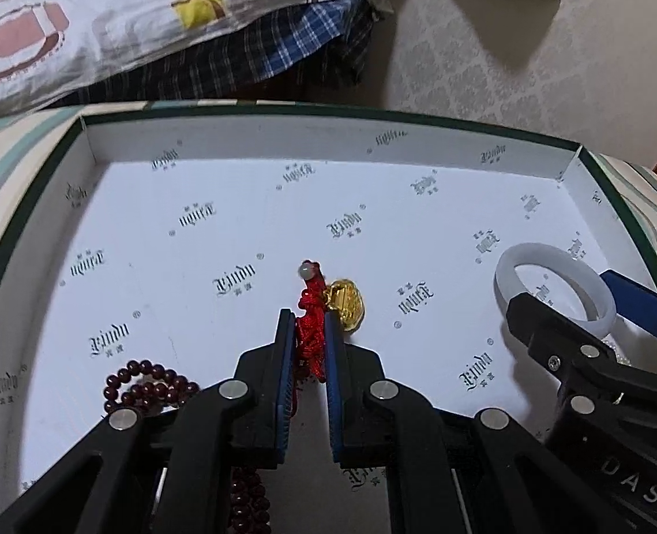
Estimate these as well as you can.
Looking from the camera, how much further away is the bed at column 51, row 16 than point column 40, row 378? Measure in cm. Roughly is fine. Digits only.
19
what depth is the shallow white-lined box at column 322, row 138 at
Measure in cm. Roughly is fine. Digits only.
18
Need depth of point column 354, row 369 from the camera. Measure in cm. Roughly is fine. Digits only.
9
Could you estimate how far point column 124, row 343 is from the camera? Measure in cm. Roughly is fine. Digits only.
12
